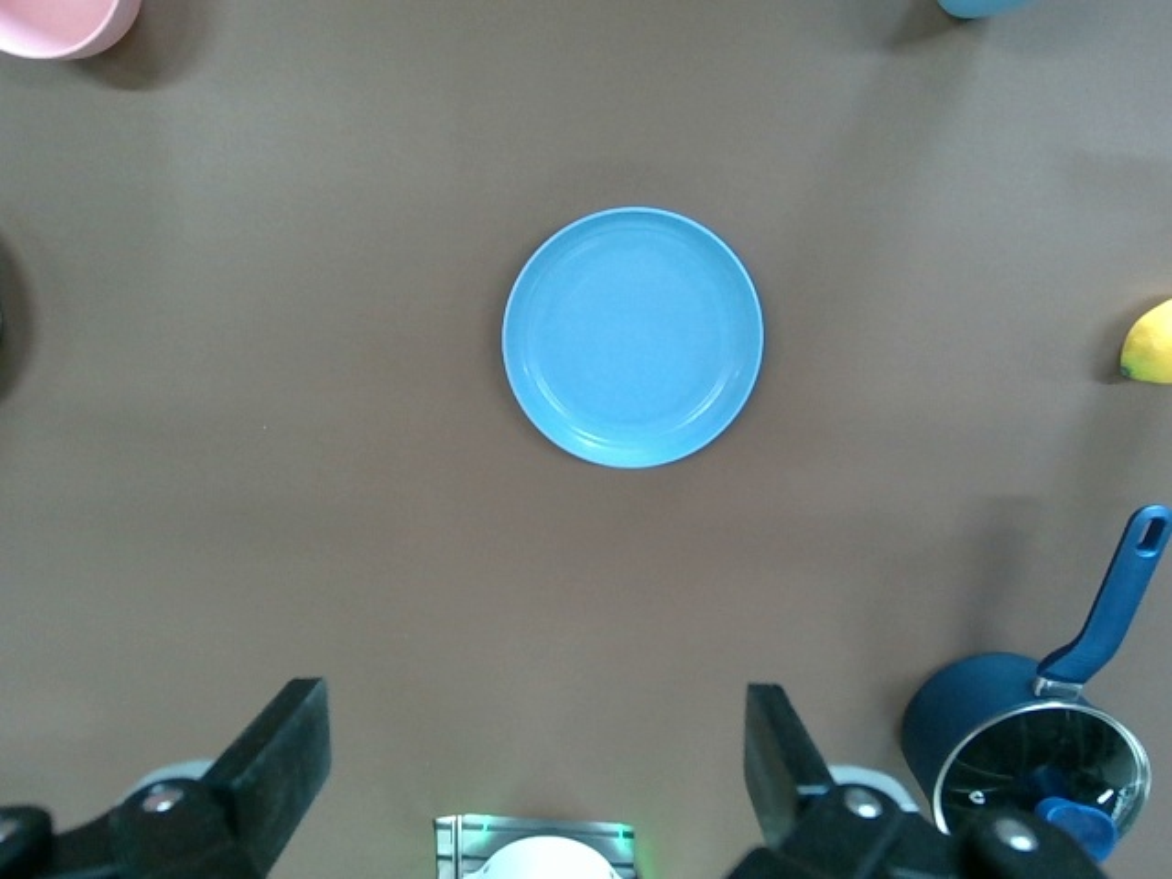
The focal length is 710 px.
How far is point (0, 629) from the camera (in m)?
0.641
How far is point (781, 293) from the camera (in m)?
0.552
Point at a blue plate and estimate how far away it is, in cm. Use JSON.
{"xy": [632, 334], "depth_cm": 55.6}
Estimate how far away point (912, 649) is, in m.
0.632
